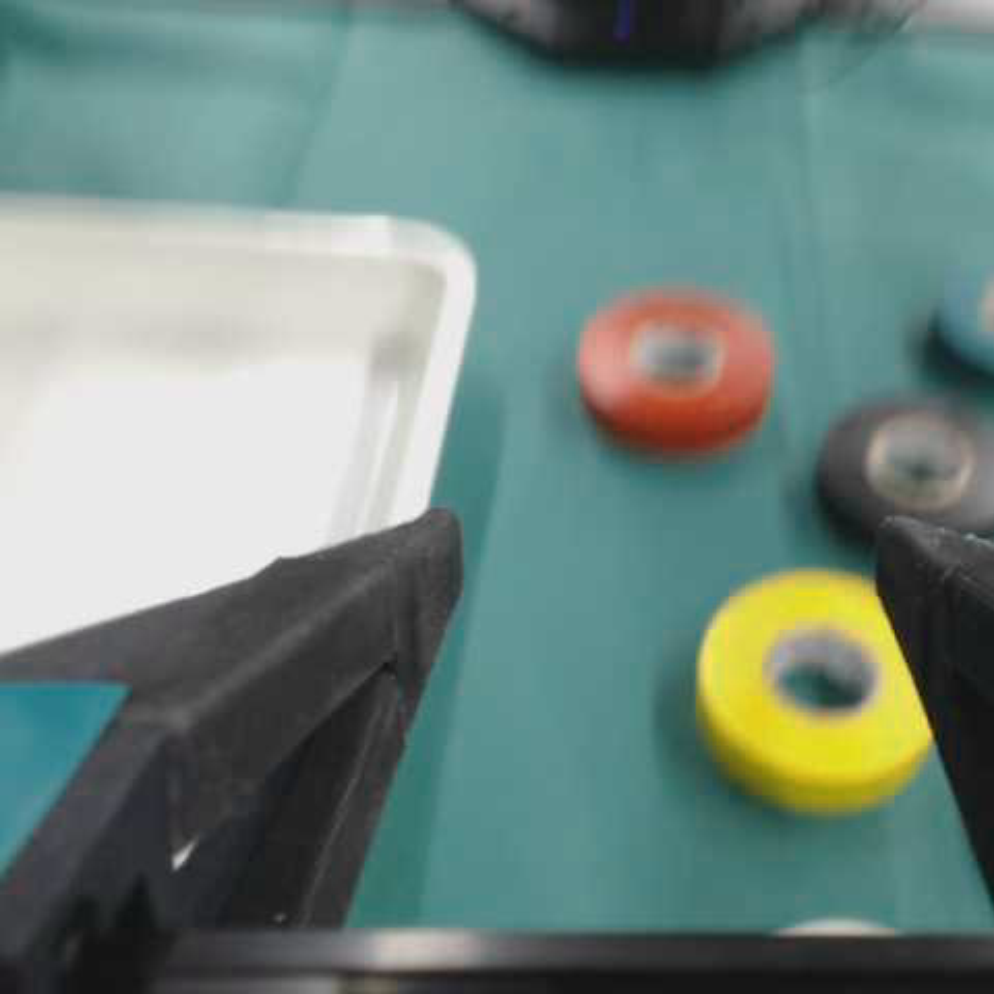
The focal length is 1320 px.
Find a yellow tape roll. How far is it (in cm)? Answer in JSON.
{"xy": [825, 756], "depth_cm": 37.6}
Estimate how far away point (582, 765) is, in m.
0.390
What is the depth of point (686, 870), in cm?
36.8
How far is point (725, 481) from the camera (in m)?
0.479
